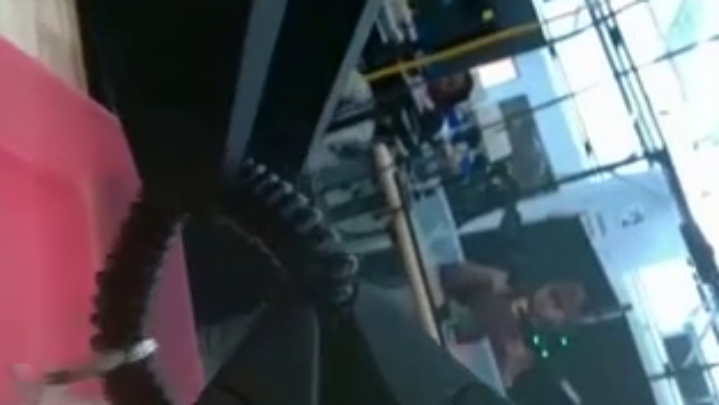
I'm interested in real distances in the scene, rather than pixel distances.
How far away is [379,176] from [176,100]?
286.5 cm

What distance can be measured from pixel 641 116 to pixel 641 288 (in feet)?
2.863

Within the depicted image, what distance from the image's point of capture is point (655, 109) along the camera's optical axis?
4.058 m

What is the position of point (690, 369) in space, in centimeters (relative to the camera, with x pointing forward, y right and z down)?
(389.7, 157.7, 80.9)

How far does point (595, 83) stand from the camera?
410.1cm

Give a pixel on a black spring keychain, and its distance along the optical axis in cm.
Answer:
[132, 272], 11.0 cm

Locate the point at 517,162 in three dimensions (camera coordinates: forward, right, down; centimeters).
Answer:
(384.9, 75.8, -20.1)

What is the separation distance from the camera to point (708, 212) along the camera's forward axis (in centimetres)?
396.2

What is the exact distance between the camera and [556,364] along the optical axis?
12.308ft

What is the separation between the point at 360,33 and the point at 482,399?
7.7cm

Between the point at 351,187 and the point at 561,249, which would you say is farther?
the point at 561,249

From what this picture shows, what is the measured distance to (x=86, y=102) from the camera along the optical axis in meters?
0.430

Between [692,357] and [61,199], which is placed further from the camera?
[692,357]

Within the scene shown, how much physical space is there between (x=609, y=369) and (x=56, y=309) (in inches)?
142.98

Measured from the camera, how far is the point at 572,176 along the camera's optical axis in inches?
159.15

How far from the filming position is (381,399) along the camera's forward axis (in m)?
0.073

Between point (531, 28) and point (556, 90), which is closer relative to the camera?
point (531, 28)

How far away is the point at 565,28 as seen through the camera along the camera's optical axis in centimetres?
424.1
